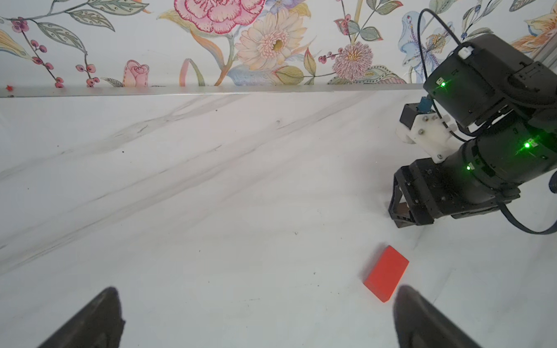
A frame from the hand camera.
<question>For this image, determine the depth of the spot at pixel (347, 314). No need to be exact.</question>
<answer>around 35 cm</answer>
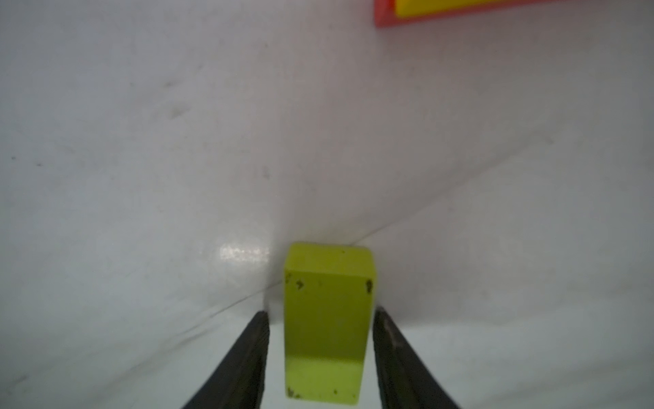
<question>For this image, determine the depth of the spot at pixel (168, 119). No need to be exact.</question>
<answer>around 7 cm</answer>
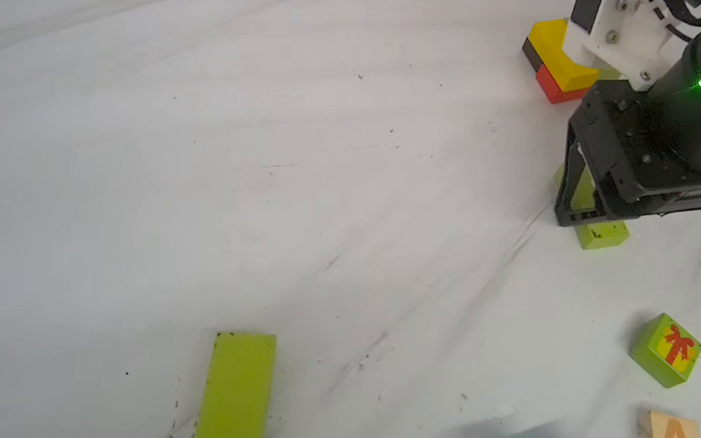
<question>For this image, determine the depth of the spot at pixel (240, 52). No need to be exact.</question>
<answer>around 39 cm</answer>
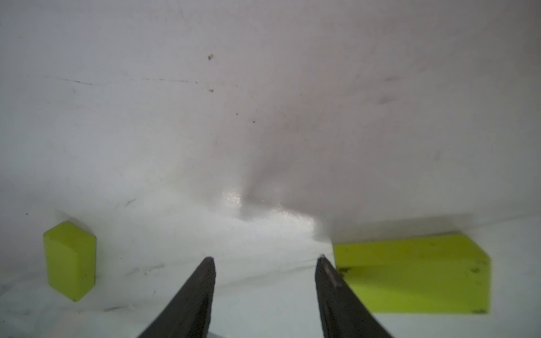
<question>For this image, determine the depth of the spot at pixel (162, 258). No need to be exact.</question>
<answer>around 14 cm</answer>
